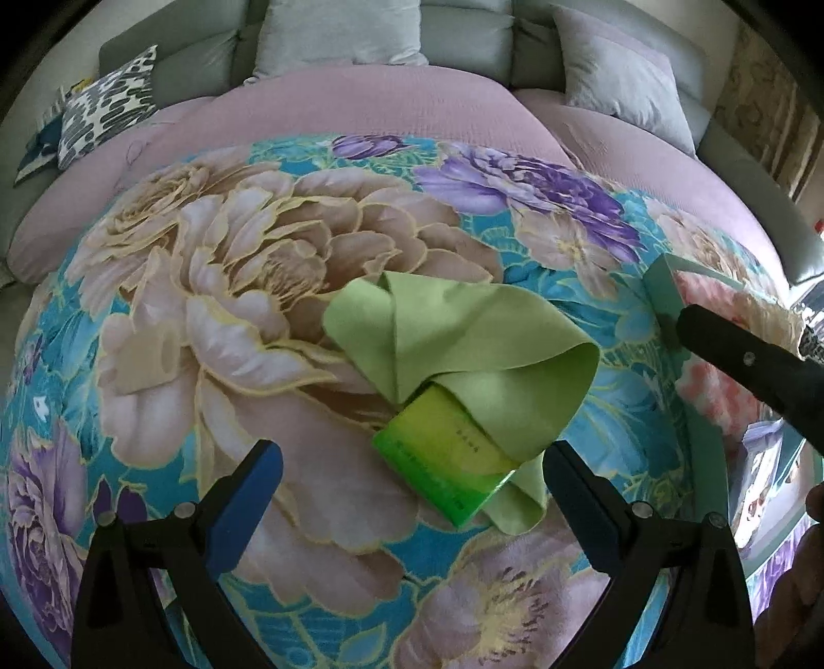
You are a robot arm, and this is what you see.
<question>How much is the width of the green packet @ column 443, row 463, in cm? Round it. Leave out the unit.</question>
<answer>3</answer>
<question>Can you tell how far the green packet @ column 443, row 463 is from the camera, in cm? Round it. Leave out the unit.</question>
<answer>10</answer>
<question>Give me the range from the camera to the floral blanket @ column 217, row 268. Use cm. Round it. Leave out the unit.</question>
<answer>16</answer>
